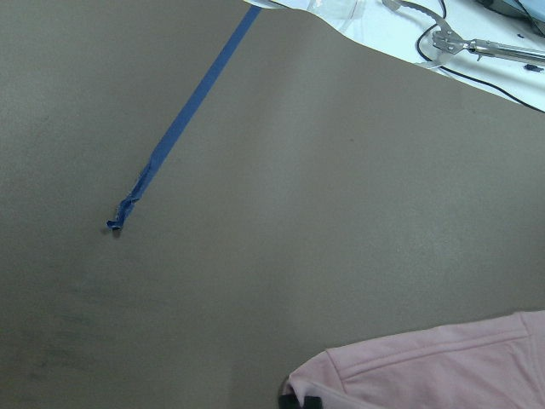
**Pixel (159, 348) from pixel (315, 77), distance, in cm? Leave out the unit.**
24.0

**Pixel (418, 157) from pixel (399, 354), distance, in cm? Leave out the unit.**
15.1

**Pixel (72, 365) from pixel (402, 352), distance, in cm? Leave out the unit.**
17.7

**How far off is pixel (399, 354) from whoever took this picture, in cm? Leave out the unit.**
22.7

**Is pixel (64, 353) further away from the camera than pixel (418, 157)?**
nope

